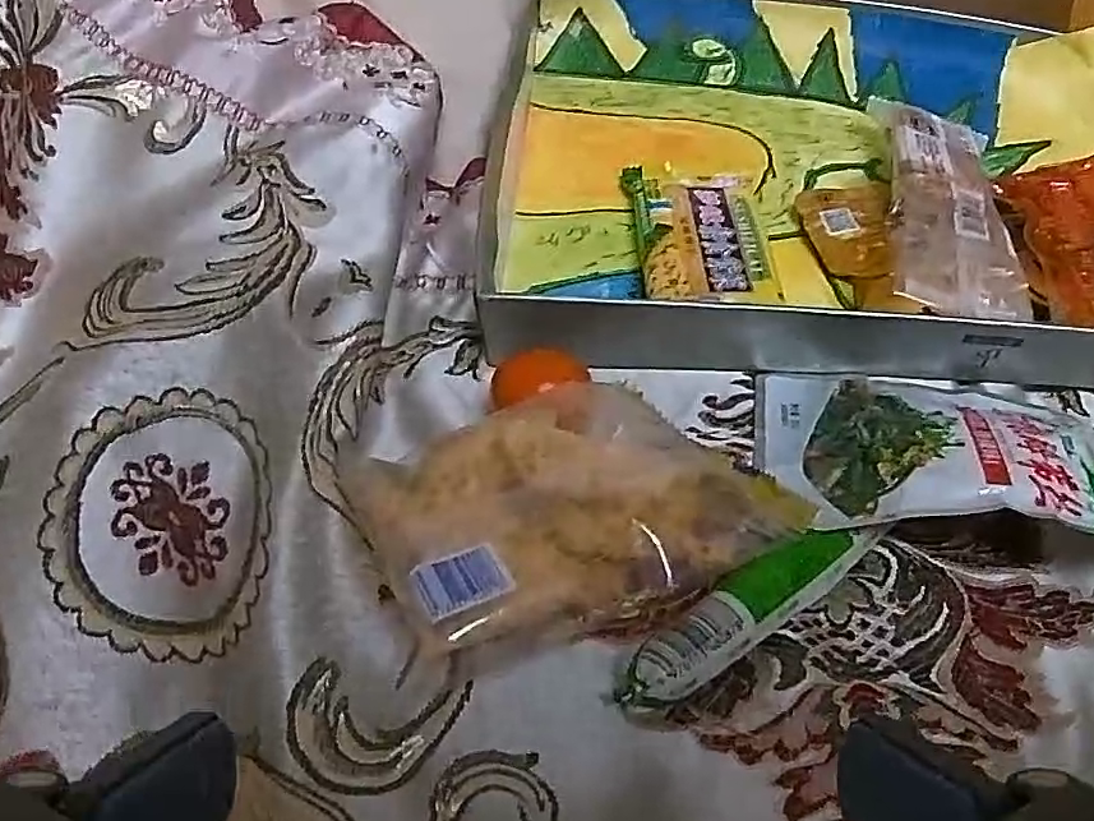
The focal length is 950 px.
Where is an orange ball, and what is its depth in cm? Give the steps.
Location: (538, 376)
Opposite edges: (490, 388), (576, 359)
Apparent size = sqrt((576 - 490)^2 + (388 - 359)^2) = 91 px
Real size: about 2.9 cm
Distance from the camera = focal length * real size / apparent size = 950 * 2.9 / 91 = 30.3 cm
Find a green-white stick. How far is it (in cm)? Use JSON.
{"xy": [742, 614], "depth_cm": 23.2}
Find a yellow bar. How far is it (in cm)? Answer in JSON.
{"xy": [710, 238], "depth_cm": 35.4}
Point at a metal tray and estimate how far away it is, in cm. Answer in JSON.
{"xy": [890, 345], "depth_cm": 31.0}
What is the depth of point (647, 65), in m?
0.45
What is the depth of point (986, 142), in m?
0.41
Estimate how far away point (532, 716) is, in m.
0.22
